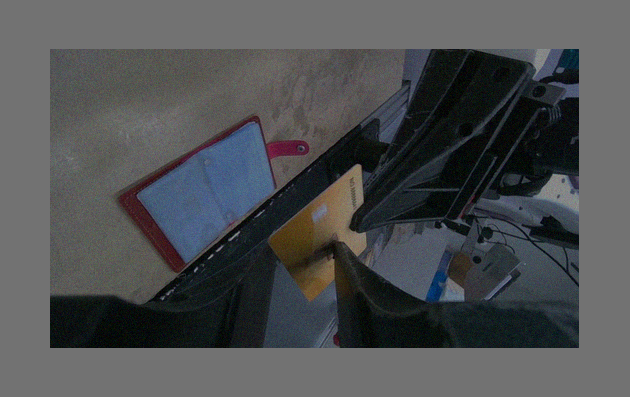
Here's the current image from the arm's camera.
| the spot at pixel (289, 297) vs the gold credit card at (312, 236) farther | the spot at pixel (289, 297) |
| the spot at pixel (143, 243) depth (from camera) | 0.237 m |
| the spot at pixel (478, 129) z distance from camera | 0.144 m |
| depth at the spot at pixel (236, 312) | 0.073 m |
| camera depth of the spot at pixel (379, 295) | 0.077 m |
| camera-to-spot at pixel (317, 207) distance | 0.122 m |
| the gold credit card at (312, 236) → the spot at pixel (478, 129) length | 0.107 m |
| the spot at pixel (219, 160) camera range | 0.270 m |
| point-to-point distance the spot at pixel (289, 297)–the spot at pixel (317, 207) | 0.420 m |
